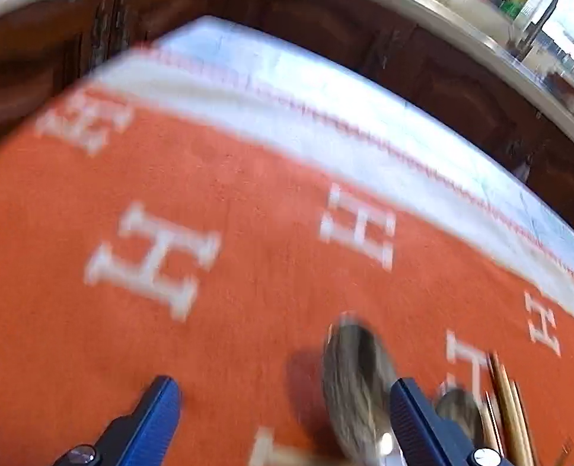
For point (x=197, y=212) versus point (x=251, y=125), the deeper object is point (x=251, y=125).
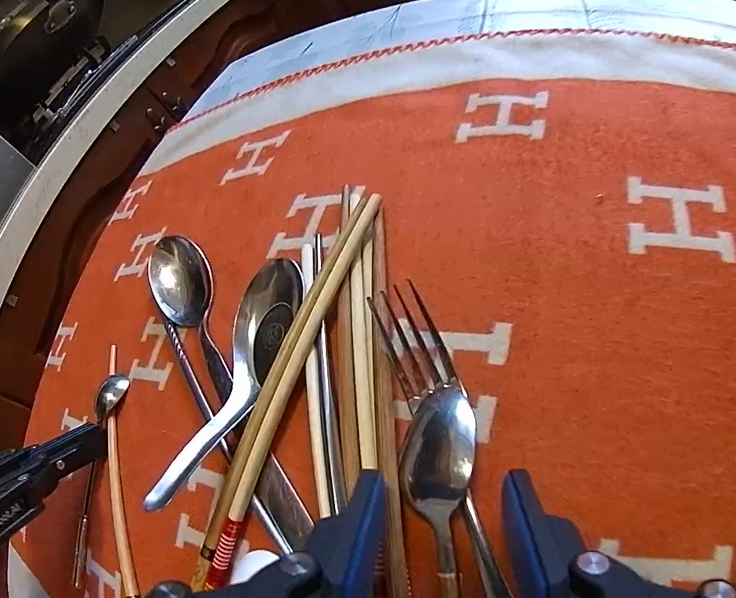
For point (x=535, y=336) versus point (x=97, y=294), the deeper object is point (x=97, y=294).
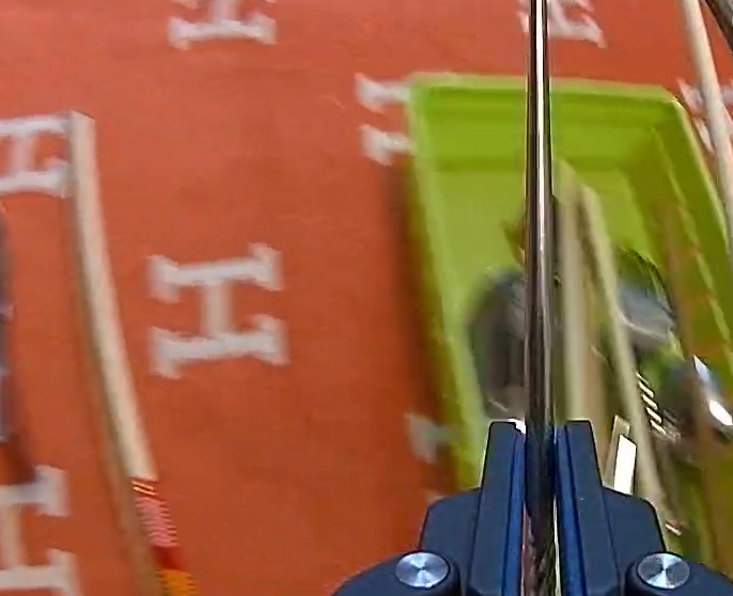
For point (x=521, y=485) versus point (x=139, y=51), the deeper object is point (x=139, y=51).
